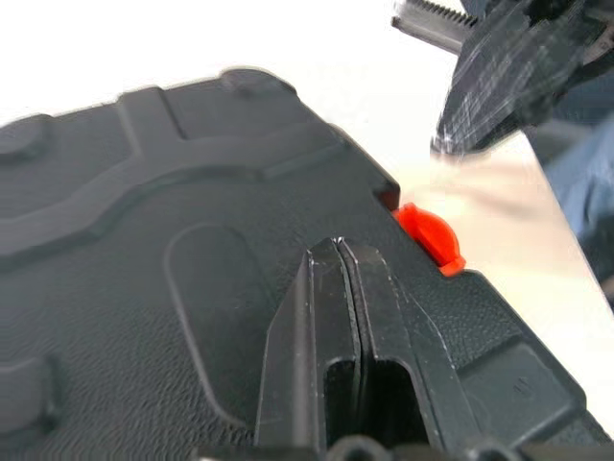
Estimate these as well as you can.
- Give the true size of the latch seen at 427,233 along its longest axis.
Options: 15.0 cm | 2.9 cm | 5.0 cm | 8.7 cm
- 2.9 cm
